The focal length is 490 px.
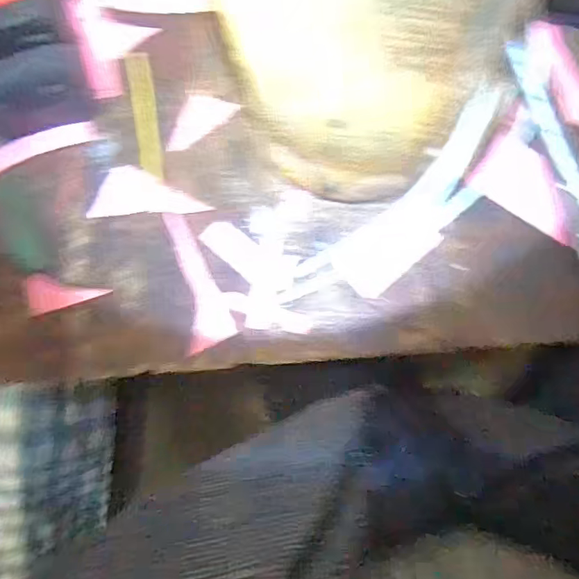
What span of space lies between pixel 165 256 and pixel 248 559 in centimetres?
30.0

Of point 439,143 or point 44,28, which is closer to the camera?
point 439,143

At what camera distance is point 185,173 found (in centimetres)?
44.9

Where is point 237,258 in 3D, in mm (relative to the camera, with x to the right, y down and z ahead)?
(-46, -27, 433)

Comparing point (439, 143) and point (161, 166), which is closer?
point (439, 143)

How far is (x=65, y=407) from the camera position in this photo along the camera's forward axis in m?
0.718

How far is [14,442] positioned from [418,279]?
0.566m

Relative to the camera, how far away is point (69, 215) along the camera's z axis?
446 millimetres

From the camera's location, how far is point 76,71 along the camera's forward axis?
1.527ft

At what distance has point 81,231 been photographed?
44.3 cm

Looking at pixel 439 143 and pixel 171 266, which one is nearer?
pixel 439 143

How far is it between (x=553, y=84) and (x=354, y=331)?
0.897ft

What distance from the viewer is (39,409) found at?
0.672 m

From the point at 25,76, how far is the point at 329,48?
0.998 ft

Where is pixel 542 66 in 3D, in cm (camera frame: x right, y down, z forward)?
(21.5, -18.9, 42.0)

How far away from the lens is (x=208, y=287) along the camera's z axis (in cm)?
43.3

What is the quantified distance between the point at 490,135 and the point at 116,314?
35.7cm

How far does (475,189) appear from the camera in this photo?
1.374 ft

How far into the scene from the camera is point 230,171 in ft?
1.466

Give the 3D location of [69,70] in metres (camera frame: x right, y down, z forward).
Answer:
(-0.207, -0.206, 0.463)
